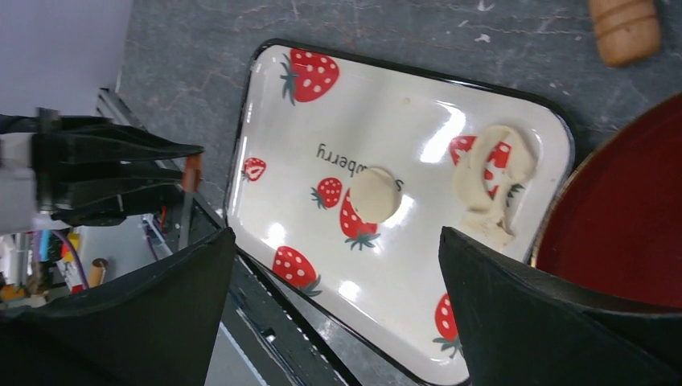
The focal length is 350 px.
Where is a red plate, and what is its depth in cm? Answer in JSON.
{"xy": [610, 248], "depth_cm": 23.9}
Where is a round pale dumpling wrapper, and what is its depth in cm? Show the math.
Pixel: (375, 196)
Opposite edges: (362, 171), (386, 219)
Apparent span = sqrt((386 - 362)^2 + (219 - 171)^2) = 54 px
Actual span ≈ 5.2 cm
Depth = focal length * actual span / apparent span = 350 * 5.2 / 54 = 33.7 cm
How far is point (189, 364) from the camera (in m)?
0.104
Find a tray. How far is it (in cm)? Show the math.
Pixel: (347, 112)
Opposite edges: (361, 336), (421, 70)
Apparent span = sqrt((421 - 361)^2 + (336 - 70)^2) = 273 px
Actual span ≈ 26.8 cm
Depth = focal length * actual span / apparent span = 350 * 26.8 / 273 = 34.4 cm
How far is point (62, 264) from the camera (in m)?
0.988
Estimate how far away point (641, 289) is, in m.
0.231
